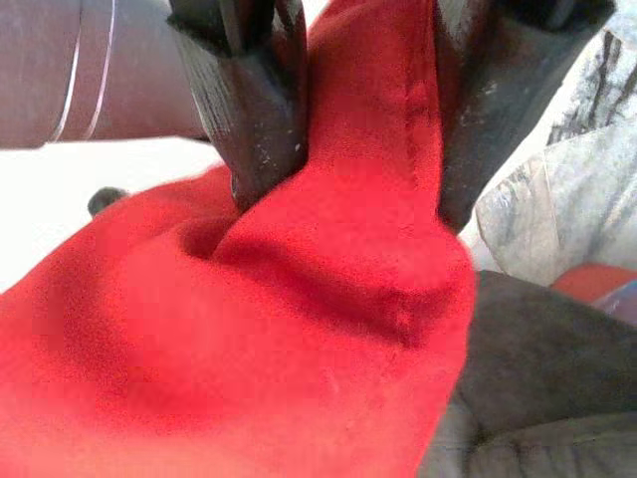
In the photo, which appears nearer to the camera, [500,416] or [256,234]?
[256,234]

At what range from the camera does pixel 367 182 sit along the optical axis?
61 millimetres

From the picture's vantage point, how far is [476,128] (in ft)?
0.19

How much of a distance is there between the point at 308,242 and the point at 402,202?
16mm

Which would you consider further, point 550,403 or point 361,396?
point 550,403

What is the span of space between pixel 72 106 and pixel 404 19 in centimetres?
13.1

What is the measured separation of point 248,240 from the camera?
0.06 m

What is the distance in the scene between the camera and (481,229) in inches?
29.12

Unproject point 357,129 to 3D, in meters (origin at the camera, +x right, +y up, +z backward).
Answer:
(0.006, 0.018, -0.064)

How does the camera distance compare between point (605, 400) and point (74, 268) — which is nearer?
point (74, 268)

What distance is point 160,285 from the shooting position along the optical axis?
6.4cm

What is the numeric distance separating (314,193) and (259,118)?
1.4 cm

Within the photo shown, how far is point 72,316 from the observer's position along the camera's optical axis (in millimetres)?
68

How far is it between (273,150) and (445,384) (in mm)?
49

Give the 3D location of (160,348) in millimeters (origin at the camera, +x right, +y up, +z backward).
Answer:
(-25, -16, -60)

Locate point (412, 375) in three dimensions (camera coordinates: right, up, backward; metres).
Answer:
(0.014, -0.021, -0.061)

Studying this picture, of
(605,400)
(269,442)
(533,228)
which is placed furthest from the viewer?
(533,228)

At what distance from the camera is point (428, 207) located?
0.06 m

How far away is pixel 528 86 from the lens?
0.05 m

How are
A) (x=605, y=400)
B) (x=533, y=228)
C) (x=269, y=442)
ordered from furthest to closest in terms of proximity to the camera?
(x=533, y=228) → (x=605, y=400) → (x=269, y=442)

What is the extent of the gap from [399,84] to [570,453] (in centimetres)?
33.2

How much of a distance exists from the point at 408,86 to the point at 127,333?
0.200ft

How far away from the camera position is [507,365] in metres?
0.42
